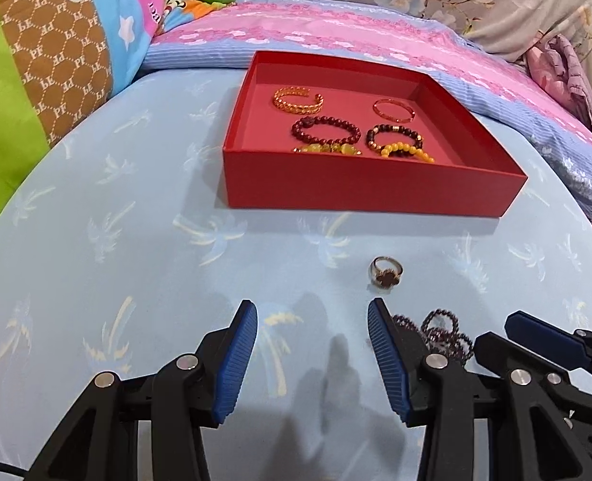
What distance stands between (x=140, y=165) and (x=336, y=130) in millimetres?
193

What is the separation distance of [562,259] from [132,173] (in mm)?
408

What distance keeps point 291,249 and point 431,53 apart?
0.647 m

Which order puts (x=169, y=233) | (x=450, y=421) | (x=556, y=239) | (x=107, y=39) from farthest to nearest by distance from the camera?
(x=107, y=39) > (x=556, y=239) > (x=169, y=233) > (x=450, y=421)

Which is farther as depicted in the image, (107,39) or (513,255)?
(107,39)

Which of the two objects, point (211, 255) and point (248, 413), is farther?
point (211, 255)

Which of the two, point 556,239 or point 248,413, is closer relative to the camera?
point 248,413

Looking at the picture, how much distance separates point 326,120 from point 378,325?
0.242m

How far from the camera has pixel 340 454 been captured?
0.367 feet

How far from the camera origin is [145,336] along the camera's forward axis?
140 mm

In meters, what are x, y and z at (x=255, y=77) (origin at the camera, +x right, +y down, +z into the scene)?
(-0.054, -0.208, 0.333)

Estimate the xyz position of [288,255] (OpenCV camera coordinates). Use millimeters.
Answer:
(-5, 9, 184)

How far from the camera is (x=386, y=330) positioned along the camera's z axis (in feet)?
0.313

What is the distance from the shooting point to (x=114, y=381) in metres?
0.067

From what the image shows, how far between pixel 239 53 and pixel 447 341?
1.447 feet

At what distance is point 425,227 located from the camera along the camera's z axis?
0.209m

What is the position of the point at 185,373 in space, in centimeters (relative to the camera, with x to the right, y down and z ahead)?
(-3.2, 3.8, 7.4)

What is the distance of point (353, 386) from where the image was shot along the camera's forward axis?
13.5 centimetres

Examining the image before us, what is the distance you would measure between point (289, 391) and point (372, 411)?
43mm

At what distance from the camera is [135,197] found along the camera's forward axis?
202 millimetres

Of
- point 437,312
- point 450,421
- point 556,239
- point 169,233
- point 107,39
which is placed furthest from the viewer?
point 107,39

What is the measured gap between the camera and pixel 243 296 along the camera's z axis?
0.535 ft

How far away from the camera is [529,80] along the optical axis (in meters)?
0.759
